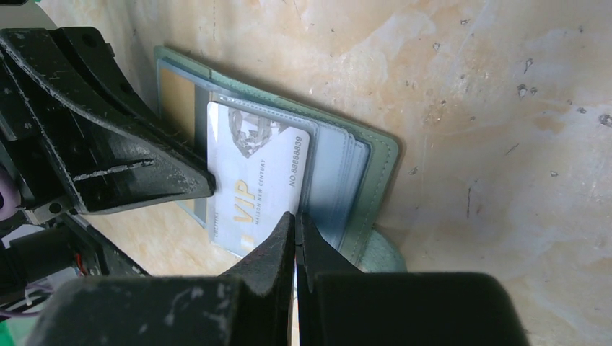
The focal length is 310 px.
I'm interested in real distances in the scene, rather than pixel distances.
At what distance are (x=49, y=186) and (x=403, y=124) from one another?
191 millimetres

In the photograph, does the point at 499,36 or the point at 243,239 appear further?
the point at 243,239

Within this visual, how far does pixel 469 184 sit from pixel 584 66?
0.045 meters

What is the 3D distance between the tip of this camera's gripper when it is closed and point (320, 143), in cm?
3.9

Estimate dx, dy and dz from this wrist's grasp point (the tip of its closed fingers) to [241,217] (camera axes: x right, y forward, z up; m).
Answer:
(-0.031, 0.018, -0.002)

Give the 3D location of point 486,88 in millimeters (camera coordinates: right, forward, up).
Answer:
(56, 96, 27)

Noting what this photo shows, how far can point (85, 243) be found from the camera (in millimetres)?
399

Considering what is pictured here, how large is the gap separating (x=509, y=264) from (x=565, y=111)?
5.3 centimetres

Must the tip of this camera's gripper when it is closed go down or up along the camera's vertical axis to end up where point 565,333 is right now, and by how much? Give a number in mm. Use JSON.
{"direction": "down", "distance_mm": 32}

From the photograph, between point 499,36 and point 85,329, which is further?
point 499,36

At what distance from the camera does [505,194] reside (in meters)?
0.102

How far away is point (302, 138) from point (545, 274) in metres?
0.099

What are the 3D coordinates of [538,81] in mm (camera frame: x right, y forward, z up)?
(66, 88, 27)

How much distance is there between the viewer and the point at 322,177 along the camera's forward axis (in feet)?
0.450

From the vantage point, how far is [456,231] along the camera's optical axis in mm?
115

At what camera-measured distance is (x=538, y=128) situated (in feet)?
0.300

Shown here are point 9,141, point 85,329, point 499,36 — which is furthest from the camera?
point 9,141

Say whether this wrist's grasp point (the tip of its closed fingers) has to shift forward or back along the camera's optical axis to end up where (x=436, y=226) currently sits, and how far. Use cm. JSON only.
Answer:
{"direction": "back", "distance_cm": 3.0}

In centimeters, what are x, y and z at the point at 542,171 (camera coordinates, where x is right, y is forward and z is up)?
(7.2, 9.4, 0.1)

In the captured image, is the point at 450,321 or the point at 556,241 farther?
the point at 556,241

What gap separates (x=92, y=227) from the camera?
0.404m

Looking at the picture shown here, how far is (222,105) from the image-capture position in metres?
0.147

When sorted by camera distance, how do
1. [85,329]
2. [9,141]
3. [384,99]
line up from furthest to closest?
[9,141], [384,99], [85,329]

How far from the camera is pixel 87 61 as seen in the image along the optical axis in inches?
6.66

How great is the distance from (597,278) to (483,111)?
0.061 metres

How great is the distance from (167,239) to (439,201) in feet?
0.765

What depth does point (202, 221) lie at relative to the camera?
7.42 inches
